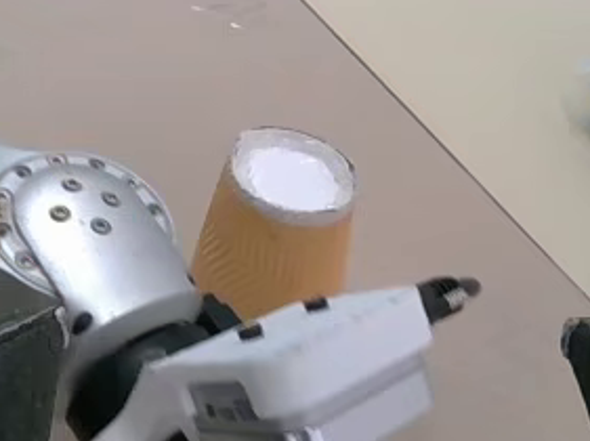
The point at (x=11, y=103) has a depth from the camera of 44.9 centimetres.
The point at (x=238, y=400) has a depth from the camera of 16.7 centimetres.
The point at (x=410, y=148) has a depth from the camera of 50.9 centimetres.
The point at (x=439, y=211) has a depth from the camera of 46.8 centimetres.
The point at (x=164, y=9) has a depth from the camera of 57.0 centimetres.
